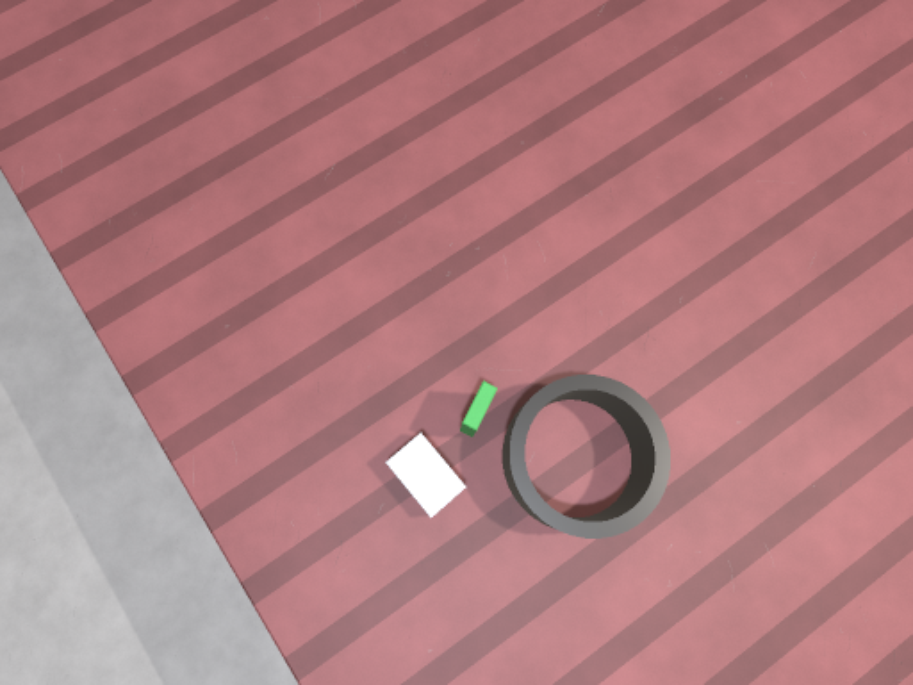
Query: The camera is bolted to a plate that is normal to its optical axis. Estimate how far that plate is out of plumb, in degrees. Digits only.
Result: 77
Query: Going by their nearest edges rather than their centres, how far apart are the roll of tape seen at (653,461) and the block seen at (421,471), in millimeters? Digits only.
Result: 26
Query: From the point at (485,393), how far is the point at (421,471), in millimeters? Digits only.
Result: 66
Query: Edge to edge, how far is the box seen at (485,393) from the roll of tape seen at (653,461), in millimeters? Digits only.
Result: 18
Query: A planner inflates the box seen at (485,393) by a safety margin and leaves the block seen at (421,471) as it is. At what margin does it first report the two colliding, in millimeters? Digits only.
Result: 21
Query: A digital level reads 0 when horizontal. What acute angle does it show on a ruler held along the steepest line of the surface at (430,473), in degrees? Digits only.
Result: 0
